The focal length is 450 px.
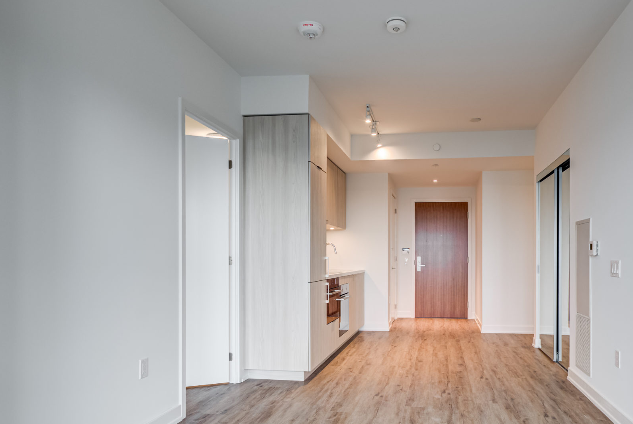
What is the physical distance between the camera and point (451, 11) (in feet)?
9.37

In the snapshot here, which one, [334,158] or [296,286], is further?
[334,158]

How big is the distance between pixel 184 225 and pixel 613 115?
2.89 meters

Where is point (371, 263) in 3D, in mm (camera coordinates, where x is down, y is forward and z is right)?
(761, 6375, 822)

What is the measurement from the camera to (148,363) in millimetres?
2705

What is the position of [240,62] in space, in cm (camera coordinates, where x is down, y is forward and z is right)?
(-117, 386, -57)

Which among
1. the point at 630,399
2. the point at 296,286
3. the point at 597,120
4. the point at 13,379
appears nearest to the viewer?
the point at 13,379

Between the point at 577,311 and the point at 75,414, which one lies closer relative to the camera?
the point at 75,414

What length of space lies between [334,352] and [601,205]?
9.69 feet

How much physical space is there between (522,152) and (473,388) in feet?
10.3

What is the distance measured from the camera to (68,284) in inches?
86.6

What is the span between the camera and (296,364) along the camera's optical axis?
3798 millimetres

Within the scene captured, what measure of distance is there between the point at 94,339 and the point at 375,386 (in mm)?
2176

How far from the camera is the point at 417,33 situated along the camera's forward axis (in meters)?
3.16

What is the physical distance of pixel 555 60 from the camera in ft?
11.2

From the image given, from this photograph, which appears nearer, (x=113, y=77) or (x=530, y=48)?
(x=113, y=77)

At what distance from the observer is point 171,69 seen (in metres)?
3.13

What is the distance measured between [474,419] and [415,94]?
2919 mm

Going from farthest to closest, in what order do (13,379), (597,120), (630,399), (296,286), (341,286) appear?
1. (341,286)
2. (296,286)
3. (597,120)
4. (630,399)
5. (13,379)

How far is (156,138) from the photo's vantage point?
9.58ft

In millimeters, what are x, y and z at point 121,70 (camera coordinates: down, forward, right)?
(-737, 2677, -1020)

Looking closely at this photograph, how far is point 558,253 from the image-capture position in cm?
441

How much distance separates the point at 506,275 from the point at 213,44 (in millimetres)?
4649
